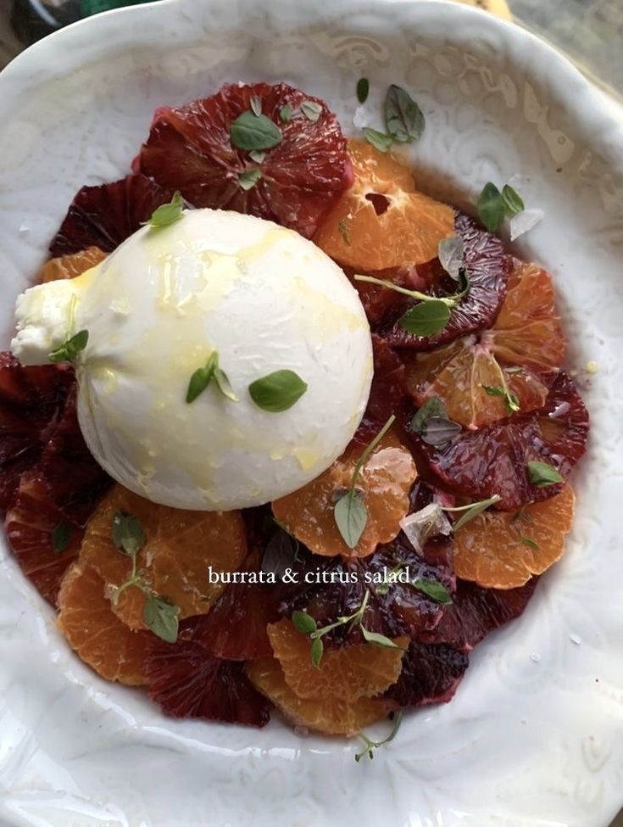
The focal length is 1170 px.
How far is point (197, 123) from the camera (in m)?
0.371
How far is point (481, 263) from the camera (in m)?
0.384
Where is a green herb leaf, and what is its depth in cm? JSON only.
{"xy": [403, 115], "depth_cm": 38.8}
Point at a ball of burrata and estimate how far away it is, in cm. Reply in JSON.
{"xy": [210, 360], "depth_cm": 32.7}
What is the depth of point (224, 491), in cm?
34.6
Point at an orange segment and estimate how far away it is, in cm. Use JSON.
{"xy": [495, 355], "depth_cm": 38.3}
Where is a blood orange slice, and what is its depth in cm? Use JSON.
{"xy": [278, 168], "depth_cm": 37.0}
